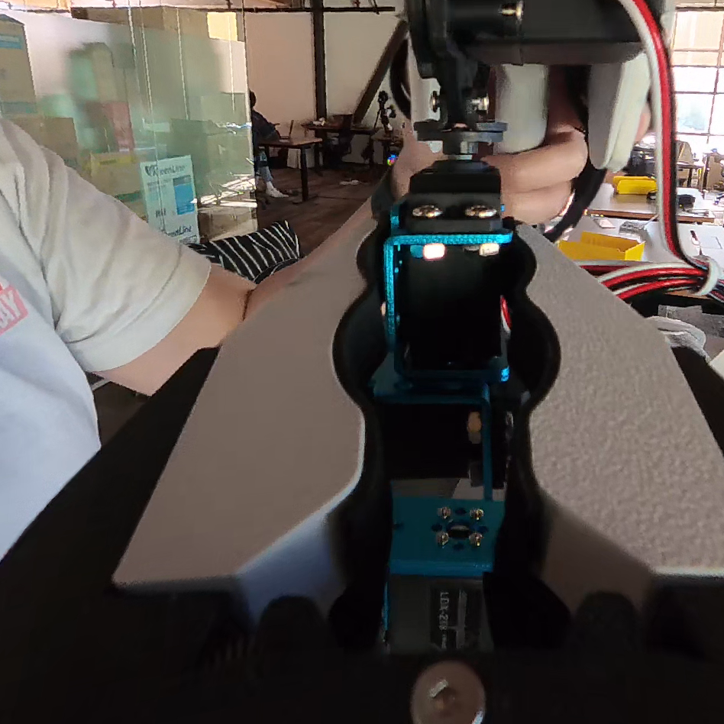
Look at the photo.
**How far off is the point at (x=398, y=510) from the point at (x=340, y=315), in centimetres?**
6

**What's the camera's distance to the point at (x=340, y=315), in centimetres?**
10

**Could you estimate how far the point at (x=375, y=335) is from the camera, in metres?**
0.11

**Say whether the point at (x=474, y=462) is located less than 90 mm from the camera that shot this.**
No.

